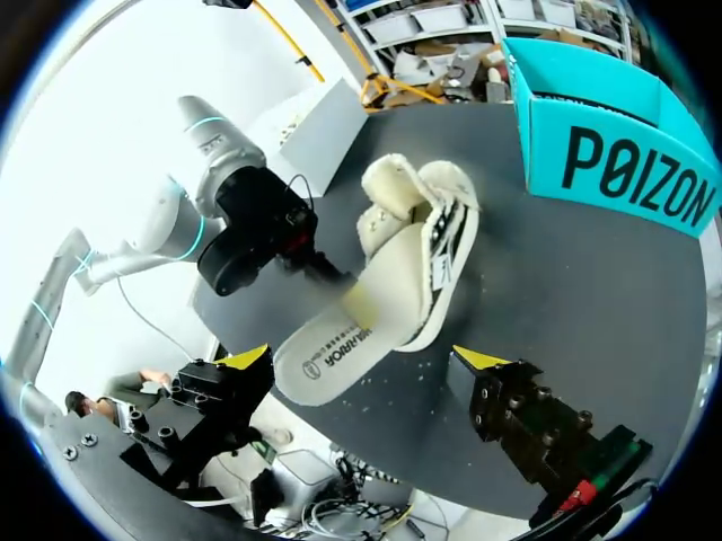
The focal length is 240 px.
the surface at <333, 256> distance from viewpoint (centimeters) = 39.2
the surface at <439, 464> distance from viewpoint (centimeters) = 18.8
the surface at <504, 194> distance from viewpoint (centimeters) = 28.6
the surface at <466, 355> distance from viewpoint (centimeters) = 9.0
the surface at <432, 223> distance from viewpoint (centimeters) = 21.2
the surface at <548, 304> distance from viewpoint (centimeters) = 20.6
